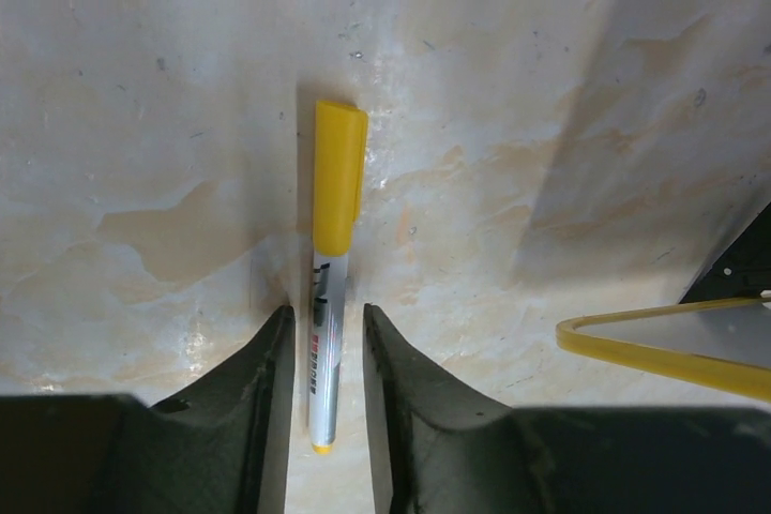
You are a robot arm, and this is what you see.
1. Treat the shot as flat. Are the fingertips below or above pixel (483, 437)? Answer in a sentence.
In the shot, the fingertips are above pixel (483, 437).
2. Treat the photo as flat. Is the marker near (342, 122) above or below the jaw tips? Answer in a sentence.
In the photo, the marker near (342, 122) is above the jaw tips.
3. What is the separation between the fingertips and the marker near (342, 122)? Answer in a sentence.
The straight-line distance between the gripper tips and the marker near (342, 122) is 64 millimeters.
